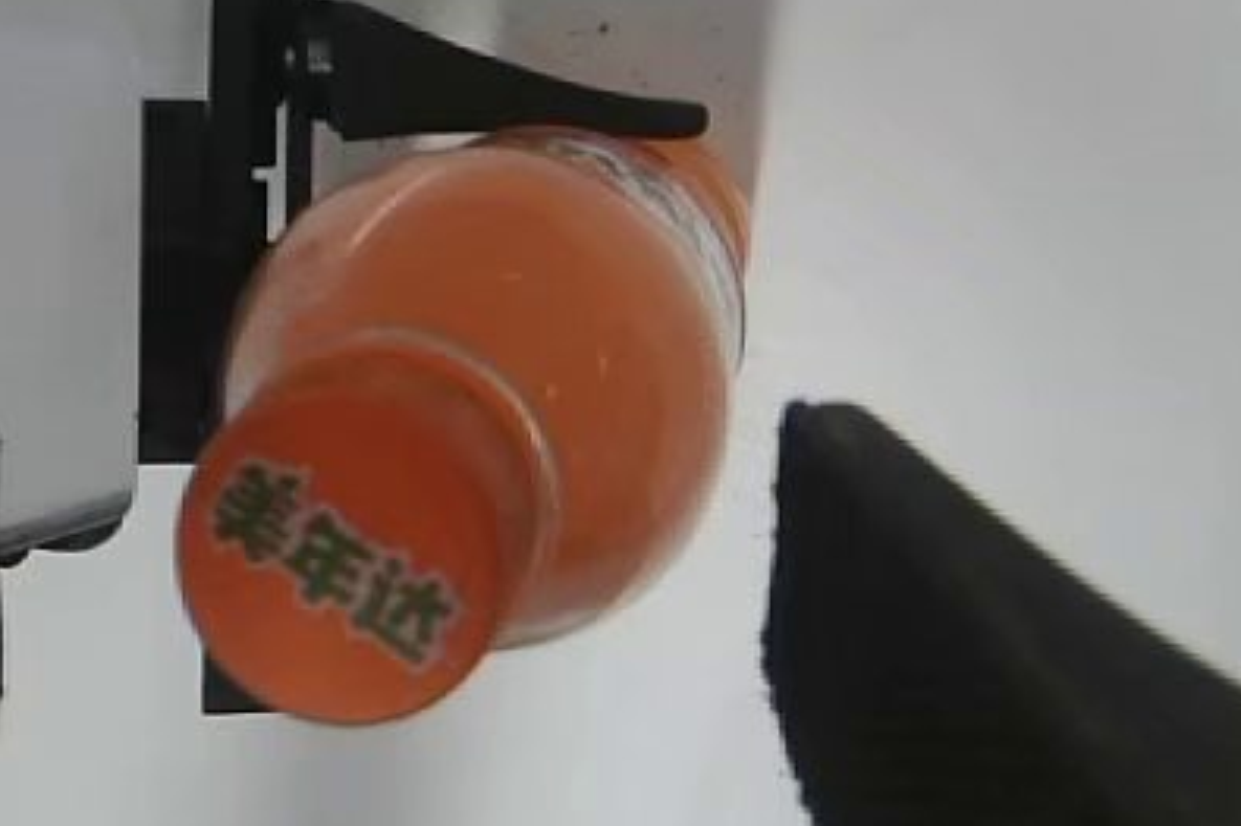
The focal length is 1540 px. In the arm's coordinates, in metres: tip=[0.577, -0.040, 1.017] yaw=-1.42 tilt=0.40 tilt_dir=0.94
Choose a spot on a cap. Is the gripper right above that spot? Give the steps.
Cap: pixel (344, 566)
Going straight down, the gripper lands at: (399, 512)
Offset right in the picture ~ -0.005 m
Offset up in the picture ~ -0.004 m
Picture right, in the arm's axes = (cos(yaw), sin(yaw)) = (cos(-1.42), sin(-1.42)) = (0.150, -0.989)
Picture up, in the arm's axes = (-sin(yaw), cos(yaw)) = (0.989, 0.150)
Move = offset right * picture right + offset up * picture up = -0.005 * (0.150, -0.989) + (-0.004) * (0.989, 0.150) = (-0.005, 0.004) m
Target = tip + move = (0.577, -0.040) + (-0.005, 0.004) = (0.572, -0.036) m
Distance to move = sqrt((-0.005)**2 + 0.004**2) = 0.006 m
Lined up (within 0.02 m)? 0.006 < 0.02, so yes
